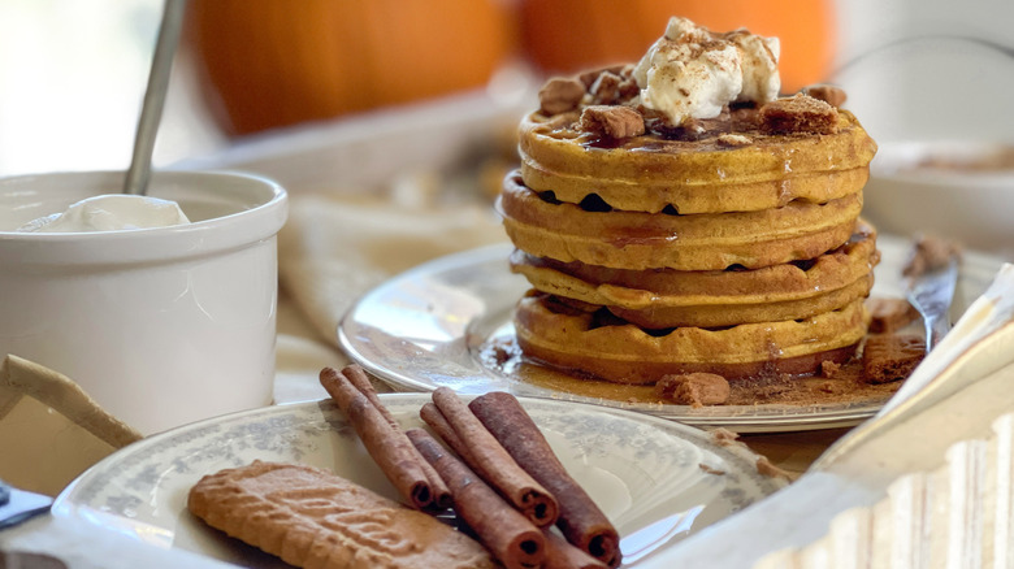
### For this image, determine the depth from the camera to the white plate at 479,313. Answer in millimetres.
Approximately 589 millimetres.

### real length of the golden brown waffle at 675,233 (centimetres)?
I make the golden brown waffle at 675,233 about 9.6 centimetres.

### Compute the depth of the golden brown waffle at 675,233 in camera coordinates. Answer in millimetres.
Looks like 479 millimetres.

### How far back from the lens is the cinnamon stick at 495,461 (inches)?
It's 15.9 inches away.

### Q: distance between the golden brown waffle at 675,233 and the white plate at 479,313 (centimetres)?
They're about 12.6 centimetres apart.

